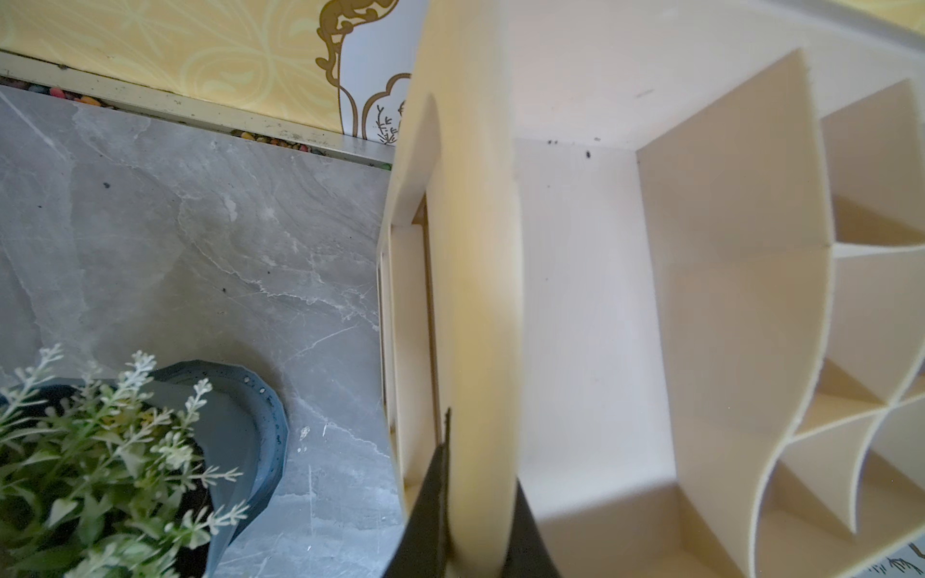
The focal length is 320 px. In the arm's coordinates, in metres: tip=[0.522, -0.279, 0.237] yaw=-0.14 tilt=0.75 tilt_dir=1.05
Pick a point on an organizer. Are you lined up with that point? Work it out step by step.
Organizer: pixel (592, 254)
Going straight down, the gripper lands at: (386, 388)
Offset right in the image ≈ 0.071 m
Offset up in the image ≈ 0.073 m
Image right, in the arm's axes = (cos(yaw), sin(yaw)) = (cos(-0.14), sin(-0.14)) = (0.990, -0.140)
Image up, in the arm's axes = (-sin(yaw), cos(yaw)) = (0.140, 0.990)
Move = offset right × image right + offset up × image up = 0.071 × (0.990, -0.140) + 0.073 × (0.140, 0.990) = (0.081, 0.062) m
Goal = tip + move = (0.522, -0.279) + (0.081, 0.062) = (0.603, -0.217) m
Length of the move = √(0.081² + 0.062²) = 0.102 m
Lined up (within 0.02 m)? 0.102 ≥ 0.02, so no
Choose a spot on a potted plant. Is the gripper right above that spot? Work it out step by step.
Potted plant: pixel (111, 480)
Going straight down, the gripper lands at: (386, 388)
Offset right in the image ≈ -0.124 m
Offset up in the image ≈ -0.017 m
Image right, in the arm's axes = (cos(yaw), sin(yaw)) = (cos(-0.14), sin(-0.14)) = (0.990, -0.140)
Image up, in the arm's axes = (-sin(yaw), cos(yaw)) = (0.140, 0.990)
Move = offset right × image right + offset up × image up = -0.124 × (0.990, -0.140) + (-0.017) × (0.140, 0.990) = (-0.125, 0.001) m
Goal = tip + move = (0.522, -0.279) + (-0.125, 0.001) = (0.397, -0.278) m
Length of the move = √((-0.125)² + 0.001²) = 0.125 m
Lined up (within 0.02 m)? 0.125 ≥ 0.02, so no
